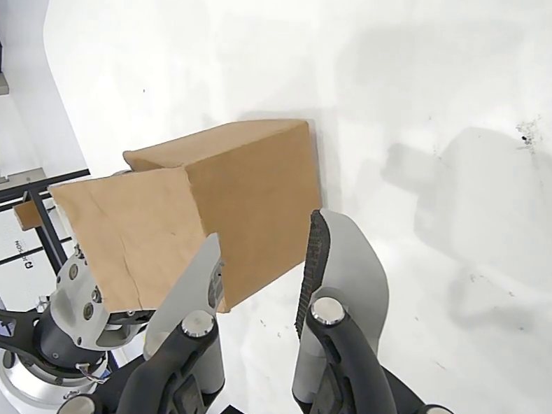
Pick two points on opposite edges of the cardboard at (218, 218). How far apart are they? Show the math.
Actual size ~ 13.9 cm
Endpoints: (86, 256), (319, 190)
Size in pixels = sqrt((319 - 86)**2 + (256 - 190)**2) = 242 px
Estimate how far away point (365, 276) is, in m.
0.099
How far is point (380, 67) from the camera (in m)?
0.153
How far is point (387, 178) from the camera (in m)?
0.173
